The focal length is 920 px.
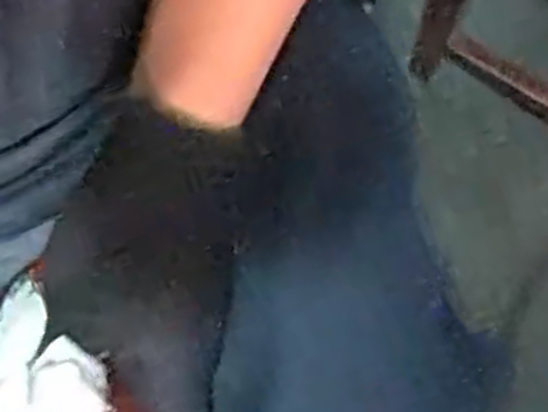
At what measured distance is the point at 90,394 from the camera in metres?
0.299

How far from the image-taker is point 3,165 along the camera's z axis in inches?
13.68

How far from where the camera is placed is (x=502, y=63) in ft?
3.576

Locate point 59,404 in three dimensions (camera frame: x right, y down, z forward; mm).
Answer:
(-71, 66, 296)

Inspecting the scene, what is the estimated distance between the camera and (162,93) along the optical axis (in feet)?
1.060

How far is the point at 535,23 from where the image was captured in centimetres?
104.3

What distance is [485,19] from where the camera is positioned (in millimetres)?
1091

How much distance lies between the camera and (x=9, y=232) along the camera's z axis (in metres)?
0.357

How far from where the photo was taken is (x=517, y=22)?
105.9 cm

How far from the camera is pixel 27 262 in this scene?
1.230ft
